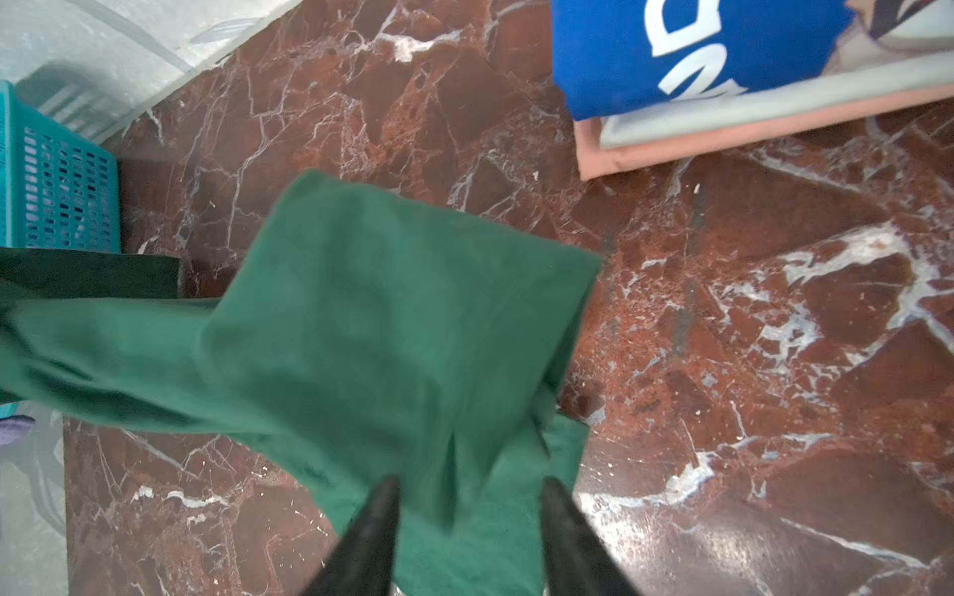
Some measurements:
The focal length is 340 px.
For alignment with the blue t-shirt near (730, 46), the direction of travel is right.
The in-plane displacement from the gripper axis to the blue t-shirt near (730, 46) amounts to 11.7 cm to the right and 11.4 cm up.
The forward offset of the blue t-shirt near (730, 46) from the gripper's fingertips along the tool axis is 11.3 cm.
